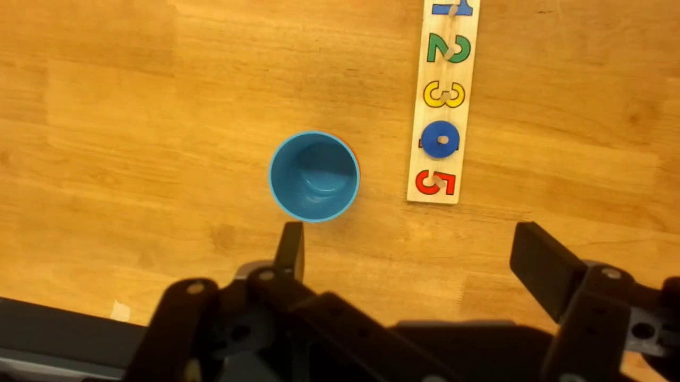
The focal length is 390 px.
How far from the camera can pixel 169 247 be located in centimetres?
45.7

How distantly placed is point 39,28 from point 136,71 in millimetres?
123

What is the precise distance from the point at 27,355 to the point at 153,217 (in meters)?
0.709

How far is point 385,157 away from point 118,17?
0.330 metres

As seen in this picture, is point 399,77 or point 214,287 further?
point 399,77

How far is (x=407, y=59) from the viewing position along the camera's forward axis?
40.3 cm

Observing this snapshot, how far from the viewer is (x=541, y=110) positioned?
0.396 m

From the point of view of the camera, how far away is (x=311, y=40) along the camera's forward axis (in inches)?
16.12

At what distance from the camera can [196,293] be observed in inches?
4.05

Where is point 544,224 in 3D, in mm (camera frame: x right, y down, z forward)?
(215, 33, 412)

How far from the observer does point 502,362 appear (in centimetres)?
8.3

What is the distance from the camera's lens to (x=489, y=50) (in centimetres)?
39.3

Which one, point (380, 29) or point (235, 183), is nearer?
point (380, 29)

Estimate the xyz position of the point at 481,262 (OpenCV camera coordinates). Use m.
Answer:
(0.153, 0.076, 0.424)

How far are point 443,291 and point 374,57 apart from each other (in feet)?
0.869

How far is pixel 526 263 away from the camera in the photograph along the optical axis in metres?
0.149

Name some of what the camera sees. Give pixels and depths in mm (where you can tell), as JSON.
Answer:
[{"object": "orange cup", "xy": [348, 154]}, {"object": "blue cup", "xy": [314, 177], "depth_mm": 426}, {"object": "blue disc", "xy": [441, 140], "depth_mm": 380}]
